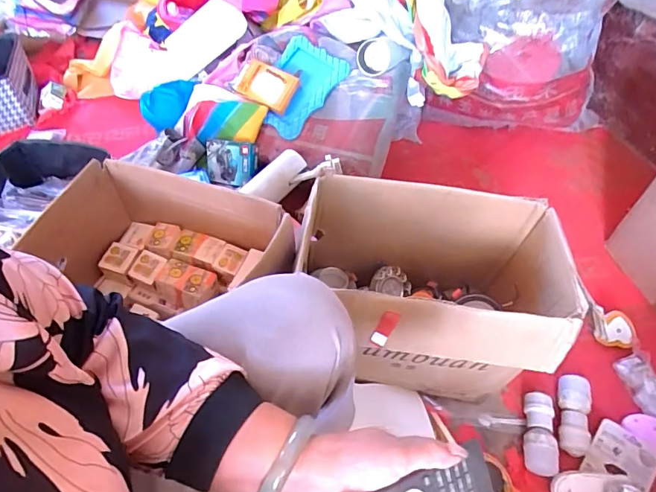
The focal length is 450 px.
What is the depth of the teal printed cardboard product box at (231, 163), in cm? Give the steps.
Endpoints: (206, 163), (257, 163)
Real size ≈ 12.3 cm
Apparent size = 257 - 206 = 51 px
Depth = focal length · real size / apparent size = 450 · 12.3 / 51 = 108.5 cm
